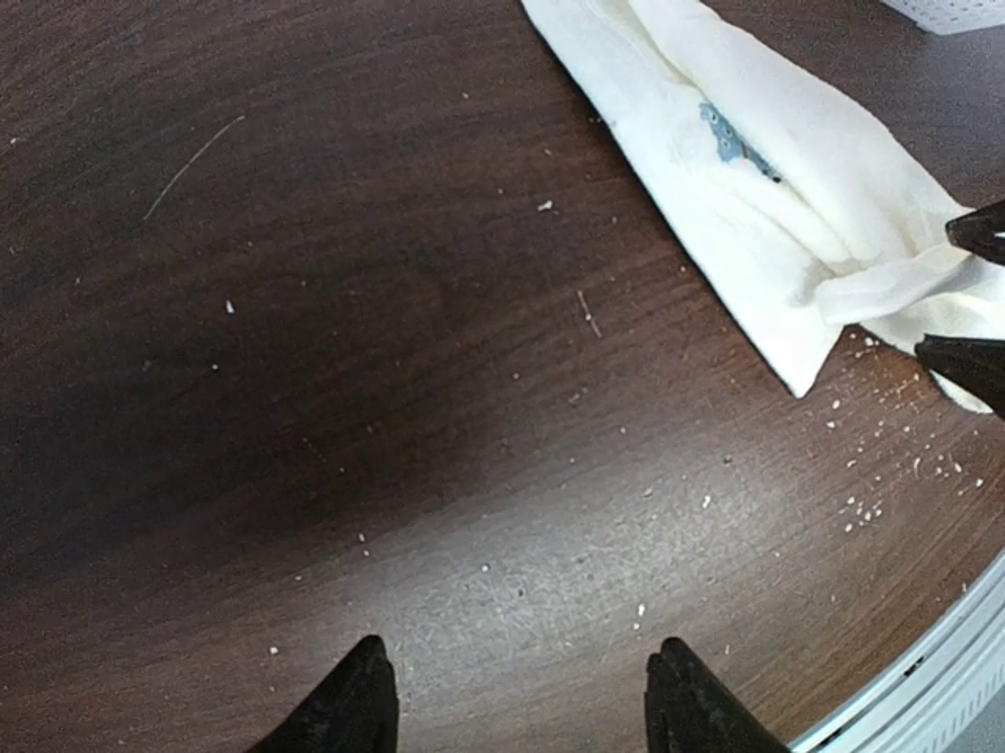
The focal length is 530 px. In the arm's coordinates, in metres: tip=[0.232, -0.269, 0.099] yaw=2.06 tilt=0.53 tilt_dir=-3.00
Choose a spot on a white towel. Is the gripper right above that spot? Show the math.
White towel: at (790, 195)
Going straight down, the gripper lands at: (471, 558)
Offset right in the image ≈ 0.131 m
Offset up in the image ≈ 0.146 m
Image right, in the arm's axes = (cos(yaw), sin(yaw)) = (cos(2.06), sin(2.06)) = (-0.470, 0.883)
Image up, in the arm's axes = (-sin(yaw), cos(yaw)) = (-0.883, -0.470)
Move = offset right × image right + offset up × image up = 0.131 × (-0.470, 0.883) + 0.146 × (-0.883, -0.470) = (-0.190, 0.047) m
New position = tip + move = (0.232, -0.269) + (-0.190, 0.047) = (0.042, -0.222) m
Distance to move = √((-0.190)² + 0.047²) = 0.196 m
Lined up (within 0.02 m)? 0.196 ≥ 0.02, so no
